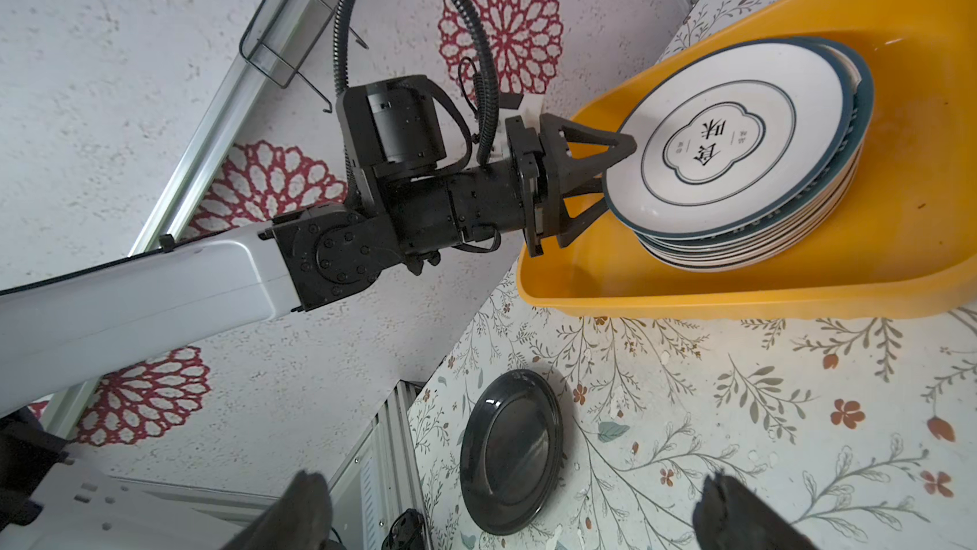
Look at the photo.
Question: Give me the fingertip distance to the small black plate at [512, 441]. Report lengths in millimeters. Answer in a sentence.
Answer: The separation between the fingertips and the small black plate measures 338 millimeters.

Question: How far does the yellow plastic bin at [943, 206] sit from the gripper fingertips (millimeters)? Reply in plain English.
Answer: Distance from the fingertips to the yellow plastic bin: 313 millimeters.

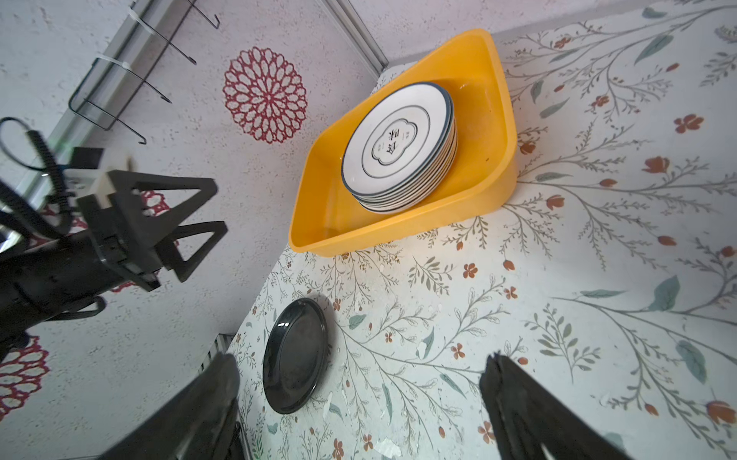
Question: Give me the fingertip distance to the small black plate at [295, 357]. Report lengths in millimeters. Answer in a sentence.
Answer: The separation between the fingertips and the small black plate measures 354 millimeters.

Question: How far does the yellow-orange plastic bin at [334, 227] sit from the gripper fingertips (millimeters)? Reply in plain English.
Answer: Distance from the fingertips to the yellow-orange plastic bin: 389 millimeters.

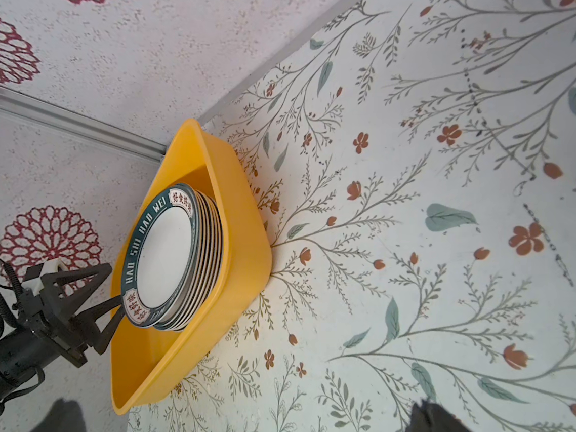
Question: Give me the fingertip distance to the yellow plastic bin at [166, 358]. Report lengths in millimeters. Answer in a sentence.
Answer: The separation between the fingertips and the yellow plastic bin measures 295 millimeters.

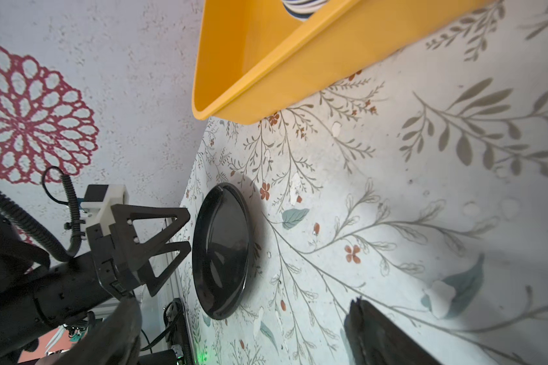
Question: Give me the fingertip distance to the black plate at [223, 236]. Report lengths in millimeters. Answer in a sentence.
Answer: The separation between the fingertips and the black plate measures 188 millimeters.

